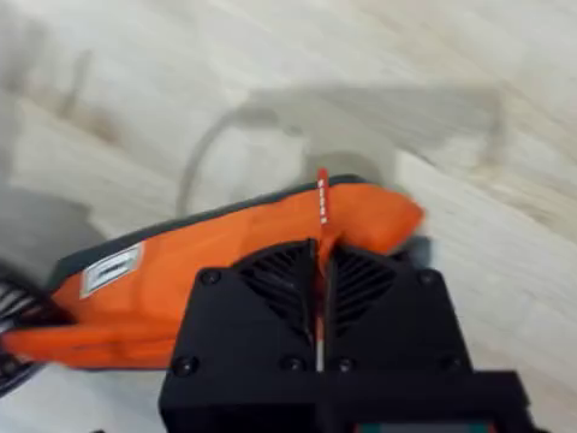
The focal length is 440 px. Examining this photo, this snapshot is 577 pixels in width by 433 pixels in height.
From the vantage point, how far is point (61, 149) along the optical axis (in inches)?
11.27

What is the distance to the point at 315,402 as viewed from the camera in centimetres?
10.8

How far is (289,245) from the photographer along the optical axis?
182 mm

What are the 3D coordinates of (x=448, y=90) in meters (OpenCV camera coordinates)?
(0.103, -0.081, 0.276)

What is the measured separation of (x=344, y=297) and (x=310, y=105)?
156mm

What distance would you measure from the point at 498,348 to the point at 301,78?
0.763 feet

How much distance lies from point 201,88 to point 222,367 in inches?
7.67

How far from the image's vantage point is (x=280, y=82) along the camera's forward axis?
0.909 ft

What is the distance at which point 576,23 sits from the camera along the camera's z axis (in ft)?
0.88

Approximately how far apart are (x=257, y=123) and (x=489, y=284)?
193 mm

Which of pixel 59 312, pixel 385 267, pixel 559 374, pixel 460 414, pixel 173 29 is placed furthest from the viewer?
pixel 559 374

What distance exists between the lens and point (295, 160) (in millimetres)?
286

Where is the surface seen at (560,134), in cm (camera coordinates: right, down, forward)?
(18.0, -5.5, 28.0)

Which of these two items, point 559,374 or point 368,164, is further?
point 559,374

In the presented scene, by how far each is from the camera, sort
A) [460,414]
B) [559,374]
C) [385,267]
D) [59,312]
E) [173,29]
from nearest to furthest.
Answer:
[460,414], [385,267], [59,312], [173,29], [559,374]

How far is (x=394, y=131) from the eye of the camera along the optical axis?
0.28 meters

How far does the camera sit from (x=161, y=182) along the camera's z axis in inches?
11.39

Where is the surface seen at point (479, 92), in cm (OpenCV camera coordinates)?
(12.3, -8.1, 27.6)

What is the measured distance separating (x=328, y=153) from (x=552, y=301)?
0.19 m

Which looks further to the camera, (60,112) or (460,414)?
(60,112)

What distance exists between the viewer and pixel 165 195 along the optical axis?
291mm

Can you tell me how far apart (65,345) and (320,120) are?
0.19 metres
